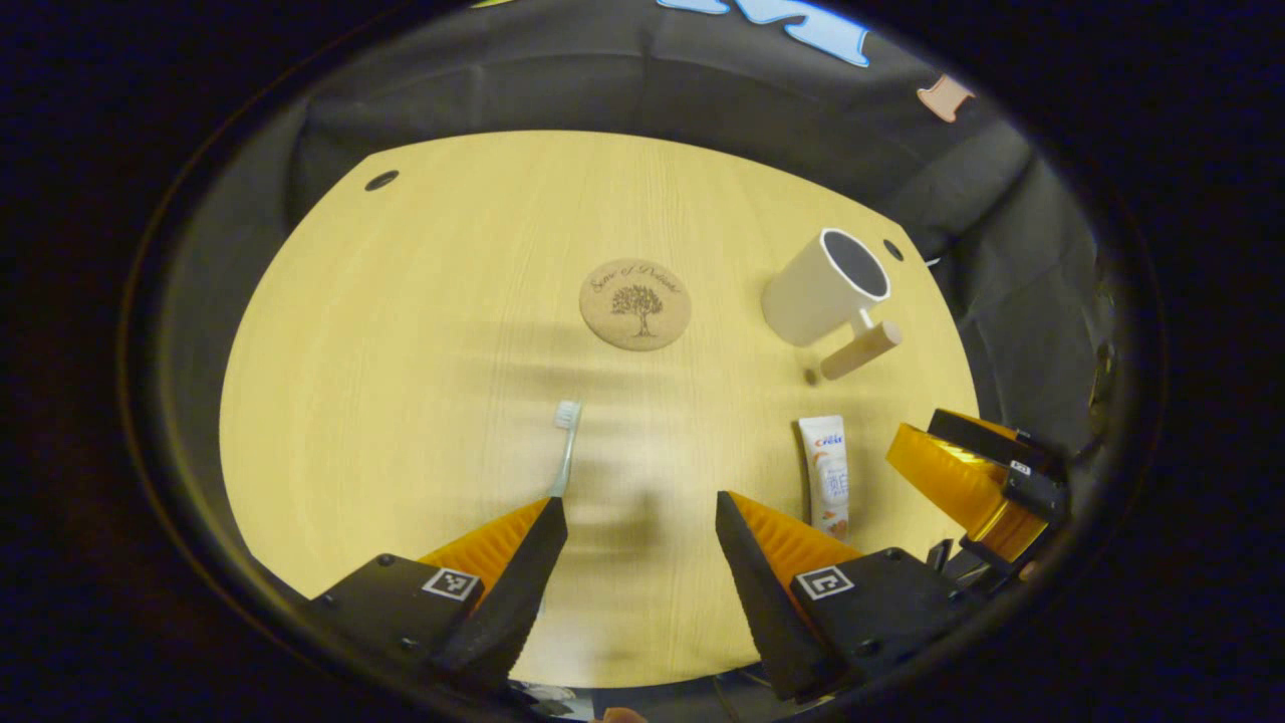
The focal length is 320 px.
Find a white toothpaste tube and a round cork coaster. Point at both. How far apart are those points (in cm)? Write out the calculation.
White toothpaste tube: at (823, 428), depth ≈ 24.6 cm
Round cork coaster: at (635, 302), depth ≈ 26.6 cm
Difference across the image ≈ 20.5 cm
Depth difference = 26.6 − 24.6 = 2.0 cm
Straight-line distance = √(difference across the image² + depth difference²) = √(20.5² + 2.0²) = 20.6 cm
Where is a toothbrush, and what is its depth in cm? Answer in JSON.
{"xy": [568, 408], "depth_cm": 22.5}
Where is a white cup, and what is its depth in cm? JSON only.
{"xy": [823, 294], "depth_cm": 21.8}
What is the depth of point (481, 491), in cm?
19.3
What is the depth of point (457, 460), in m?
0.196
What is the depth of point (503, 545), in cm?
9.6
